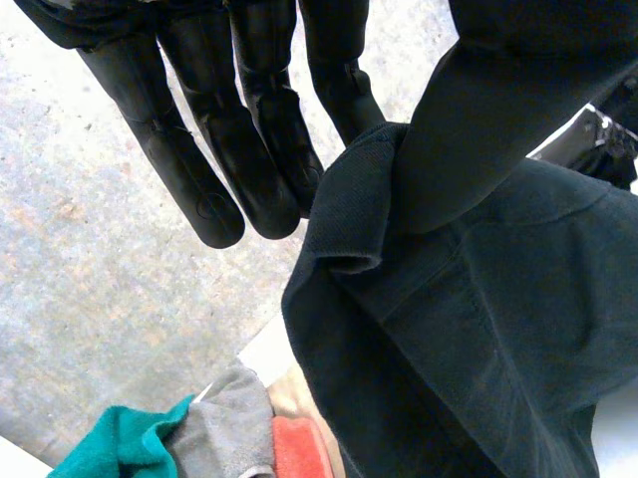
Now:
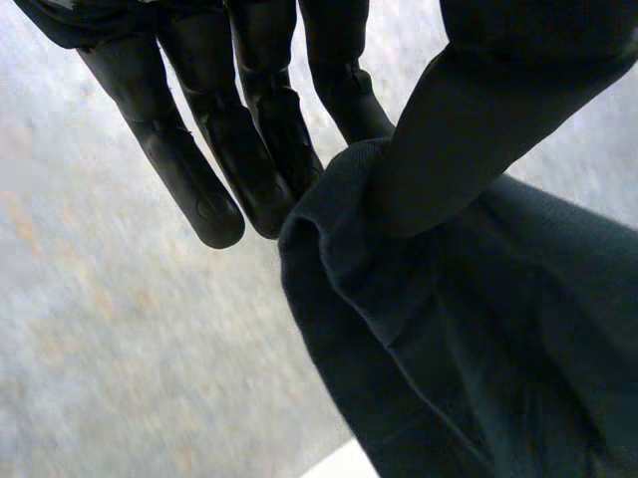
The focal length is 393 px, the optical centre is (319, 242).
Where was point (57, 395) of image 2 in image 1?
[14, 309]
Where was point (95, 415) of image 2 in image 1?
[59, 318]
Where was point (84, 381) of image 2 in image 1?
[36, 292]
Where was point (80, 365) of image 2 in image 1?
[26, 279]
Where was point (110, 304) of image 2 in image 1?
[35, 216]
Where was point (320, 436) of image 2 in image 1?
[271, 293]
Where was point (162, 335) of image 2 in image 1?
[100, 235]
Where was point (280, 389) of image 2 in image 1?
[226, 262]
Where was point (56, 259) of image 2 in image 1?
out of view
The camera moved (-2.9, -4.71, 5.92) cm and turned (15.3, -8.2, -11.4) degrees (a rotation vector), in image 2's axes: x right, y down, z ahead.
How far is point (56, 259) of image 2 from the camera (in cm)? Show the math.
In image 1: out of view, so can't triangulate
Depth by eye ≈ 60.5 cm
